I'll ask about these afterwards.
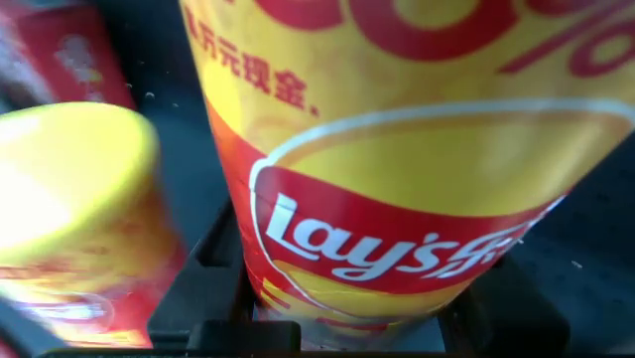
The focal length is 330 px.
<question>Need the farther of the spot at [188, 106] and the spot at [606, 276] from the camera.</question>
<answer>The spot at [188, 106].</answer>
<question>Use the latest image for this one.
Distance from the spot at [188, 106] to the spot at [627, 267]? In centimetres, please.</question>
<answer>51.6 cm.</answer>
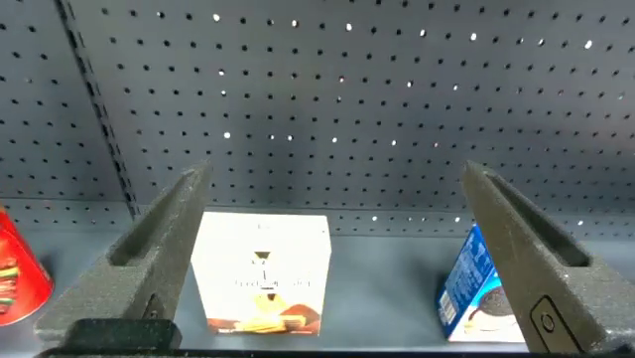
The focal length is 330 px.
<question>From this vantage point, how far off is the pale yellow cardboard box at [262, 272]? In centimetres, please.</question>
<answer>29.0 cm.</answer>
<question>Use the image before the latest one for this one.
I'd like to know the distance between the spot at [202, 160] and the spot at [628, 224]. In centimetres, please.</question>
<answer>45.8 cm.</answer>
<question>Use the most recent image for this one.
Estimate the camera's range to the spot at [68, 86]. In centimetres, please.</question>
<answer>33.0 cm.</answer>
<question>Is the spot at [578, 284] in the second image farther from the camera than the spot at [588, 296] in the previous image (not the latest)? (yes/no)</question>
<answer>No.</answer>
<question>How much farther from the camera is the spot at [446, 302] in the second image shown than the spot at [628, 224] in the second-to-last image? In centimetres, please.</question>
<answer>14.5 cm.</answer>
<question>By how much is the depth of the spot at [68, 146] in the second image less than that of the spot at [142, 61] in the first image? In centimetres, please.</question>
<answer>7.7 cm.</answer>
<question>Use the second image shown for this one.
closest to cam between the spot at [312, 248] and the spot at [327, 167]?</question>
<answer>The spot at [312, 248].</answer>
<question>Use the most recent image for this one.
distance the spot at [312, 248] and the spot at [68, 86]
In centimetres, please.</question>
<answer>29.8 cm.</answer>
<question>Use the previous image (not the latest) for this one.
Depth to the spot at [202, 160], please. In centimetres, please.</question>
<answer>45.8 cm.</answer>
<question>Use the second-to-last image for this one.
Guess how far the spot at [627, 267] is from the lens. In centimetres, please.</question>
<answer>27.2 cm.</answer>
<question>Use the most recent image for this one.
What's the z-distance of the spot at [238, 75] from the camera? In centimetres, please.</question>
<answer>33.4 cm.</answer>
